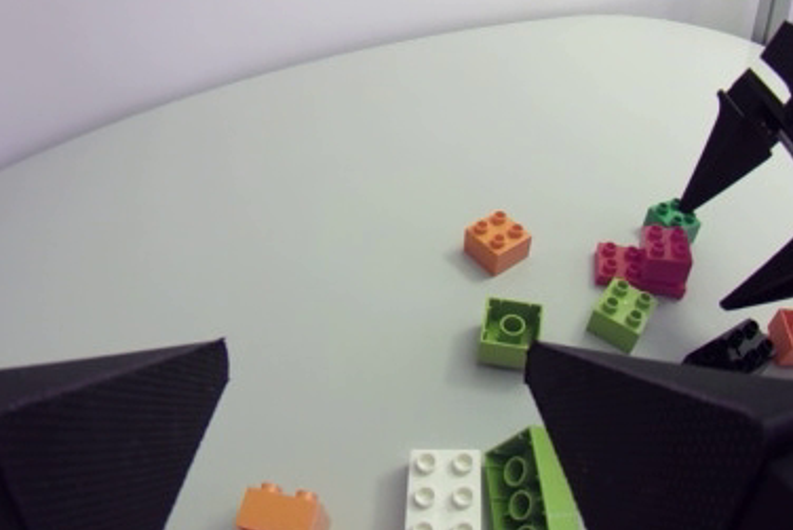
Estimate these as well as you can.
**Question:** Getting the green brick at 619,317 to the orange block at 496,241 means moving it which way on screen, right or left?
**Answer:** left

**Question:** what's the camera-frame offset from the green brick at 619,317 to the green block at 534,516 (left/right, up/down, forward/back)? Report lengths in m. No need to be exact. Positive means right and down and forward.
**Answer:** (-0.07, +0.07, -0.08)

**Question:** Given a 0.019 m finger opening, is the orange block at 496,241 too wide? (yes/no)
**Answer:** yes

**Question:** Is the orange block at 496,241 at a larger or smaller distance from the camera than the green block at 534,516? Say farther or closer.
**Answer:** farther

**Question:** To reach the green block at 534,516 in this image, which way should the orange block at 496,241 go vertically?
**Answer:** down

